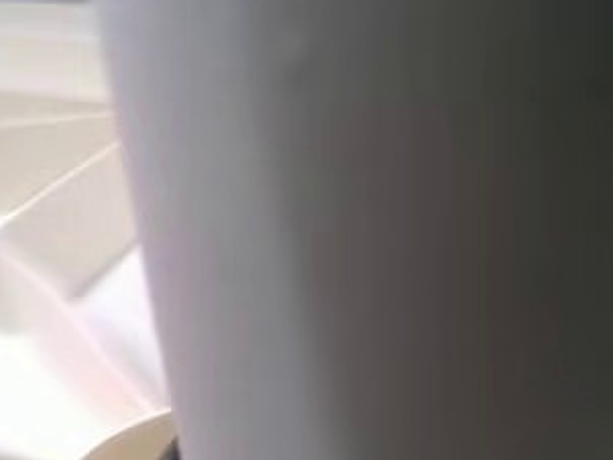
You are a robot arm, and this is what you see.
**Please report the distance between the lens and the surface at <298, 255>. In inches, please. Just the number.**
2.1

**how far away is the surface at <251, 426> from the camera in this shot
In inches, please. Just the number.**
2.4

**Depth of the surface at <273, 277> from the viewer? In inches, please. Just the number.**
2.2

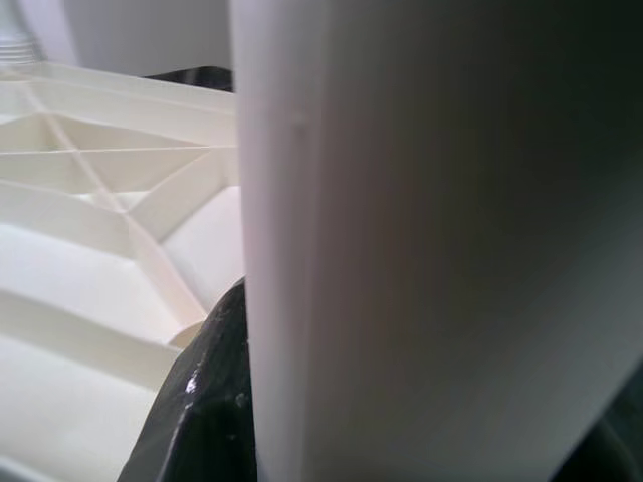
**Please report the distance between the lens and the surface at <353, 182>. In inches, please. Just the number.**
1.9

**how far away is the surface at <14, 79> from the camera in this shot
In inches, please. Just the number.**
16.2

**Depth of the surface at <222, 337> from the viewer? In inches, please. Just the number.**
2.5

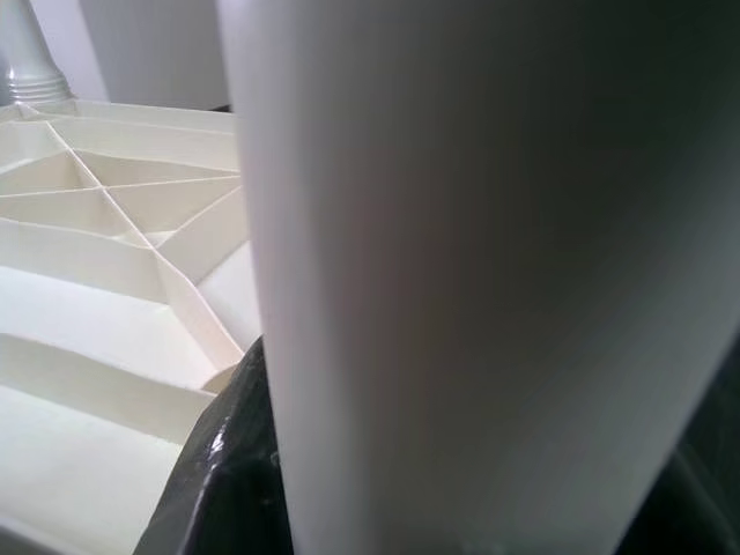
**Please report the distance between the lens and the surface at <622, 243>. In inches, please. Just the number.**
1.9

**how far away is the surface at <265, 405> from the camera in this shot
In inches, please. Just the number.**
2.5

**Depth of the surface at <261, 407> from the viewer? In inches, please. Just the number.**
2.5

